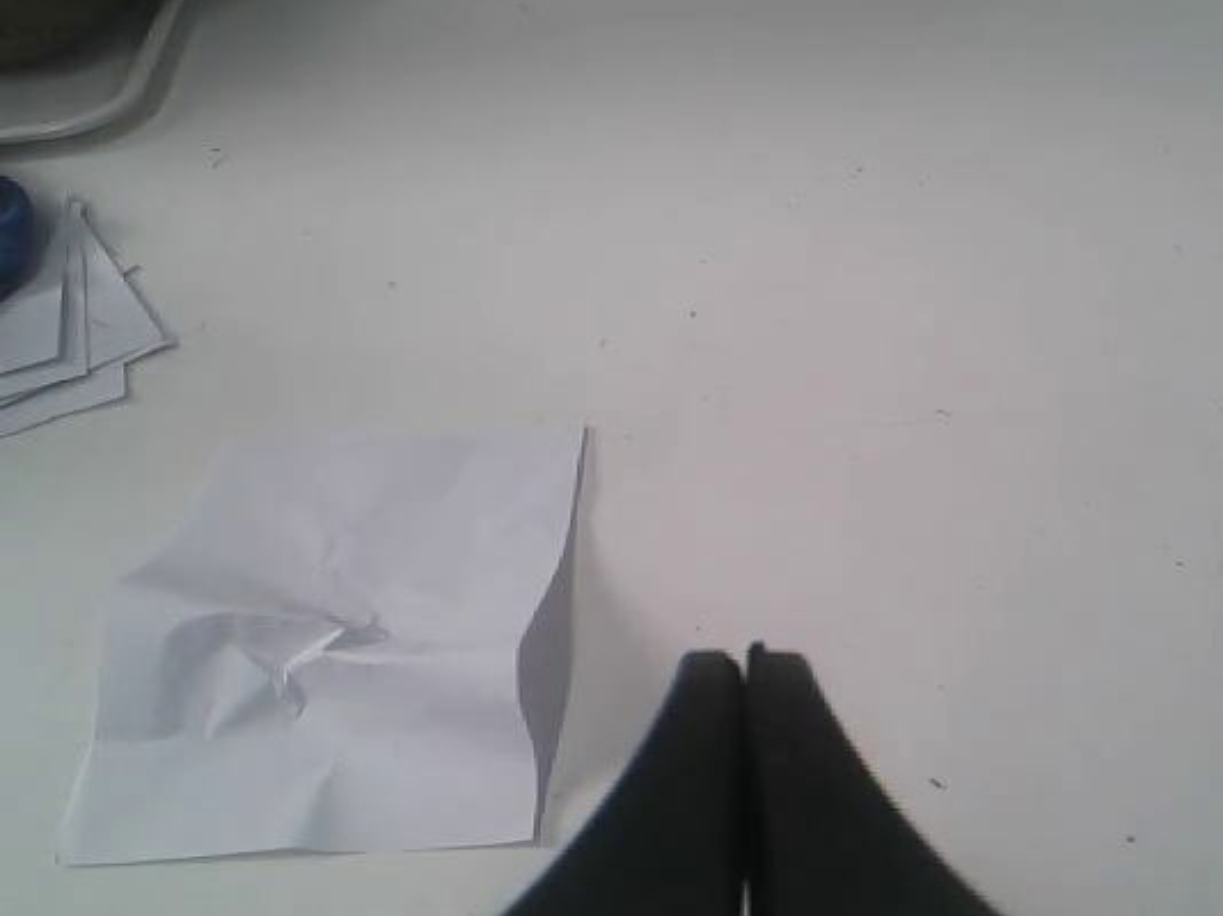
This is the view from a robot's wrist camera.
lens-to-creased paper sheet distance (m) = 0.268
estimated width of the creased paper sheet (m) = 0.107
